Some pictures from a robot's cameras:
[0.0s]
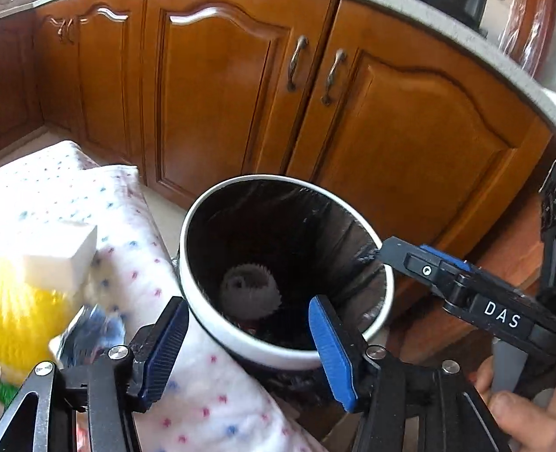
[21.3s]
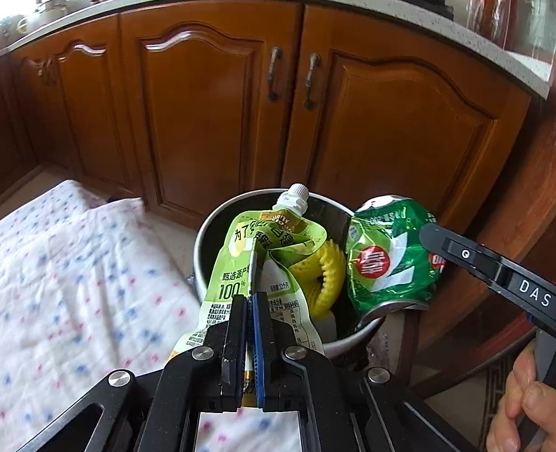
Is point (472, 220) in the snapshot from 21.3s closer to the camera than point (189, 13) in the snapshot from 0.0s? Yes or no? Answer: No
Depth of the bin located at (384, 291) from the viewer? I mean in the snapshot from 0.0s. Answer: Around 23.2 cm
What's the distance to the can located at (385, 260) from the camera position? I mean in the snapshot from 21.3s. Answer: Around 19.4 cm
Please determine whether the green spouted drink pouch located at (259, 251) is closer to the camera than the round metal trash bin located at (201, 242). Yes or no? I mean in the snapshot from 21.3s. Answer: Yes
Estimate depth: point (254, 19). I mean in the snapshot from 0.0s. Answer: Around 39.0 cm
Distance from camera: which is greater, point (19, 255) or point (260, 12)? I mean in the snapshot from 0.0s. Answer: Point (260, 12)
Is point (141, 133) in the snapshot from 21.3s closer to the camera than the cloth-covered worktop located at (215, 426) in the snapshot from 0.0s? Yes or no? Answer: No
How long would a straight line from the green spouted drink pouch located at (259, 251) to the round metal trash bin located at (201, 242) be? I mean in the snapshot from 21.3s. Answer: Around 11.5 cm
